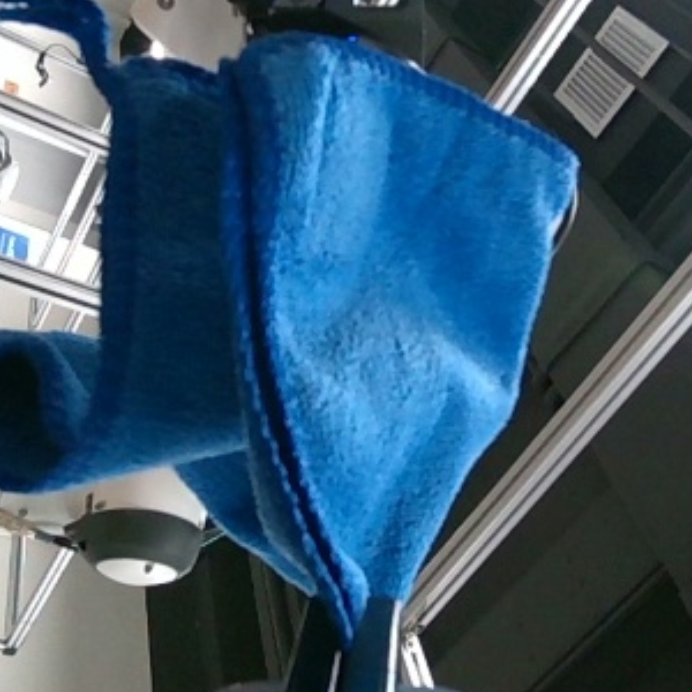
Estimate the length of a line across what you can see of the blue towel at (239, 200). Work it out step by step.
Real size ≈ 8.6 cm
Opposite edges: (121, 474), (310, 37)
Size in the image = √((310 − 121)² + (474 − 37)²) = 476 px
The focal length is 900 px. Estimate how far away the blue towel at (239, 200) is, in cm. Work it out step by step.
Distance = focal length × real size / size in the image = 900 × 8.6 / 476 = 16.3 cm
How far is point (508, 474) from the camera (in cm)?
115.9
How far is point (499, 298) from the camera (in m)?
0.196
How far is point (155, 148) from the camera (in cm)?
15.6
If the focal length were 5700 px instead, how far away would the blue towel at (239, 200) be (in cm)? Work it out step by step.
Distance = focal length × real size / size in the image = 5700 × 8.6 / 476 = 103.0 cm
